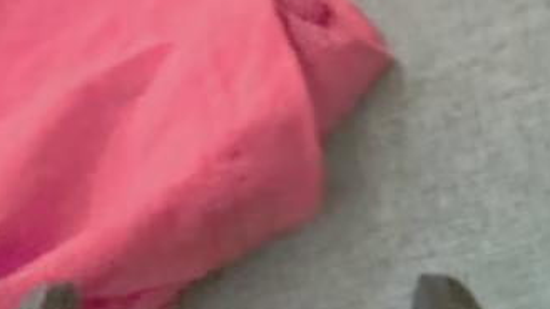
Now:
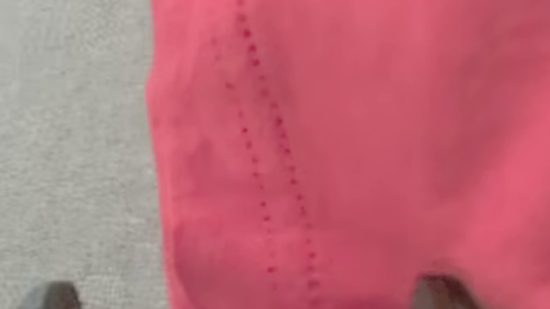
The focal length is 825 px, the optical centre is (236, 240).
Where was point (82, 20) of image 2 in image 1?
out of view
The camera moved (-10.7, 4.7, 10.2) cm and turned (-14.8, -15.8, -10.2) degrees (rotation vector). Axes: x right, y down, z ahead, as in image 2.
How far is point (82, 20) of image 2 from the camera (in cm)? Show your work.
In image 1: out of view, so can't triangulate
Depth by eye: about 24.9 cm
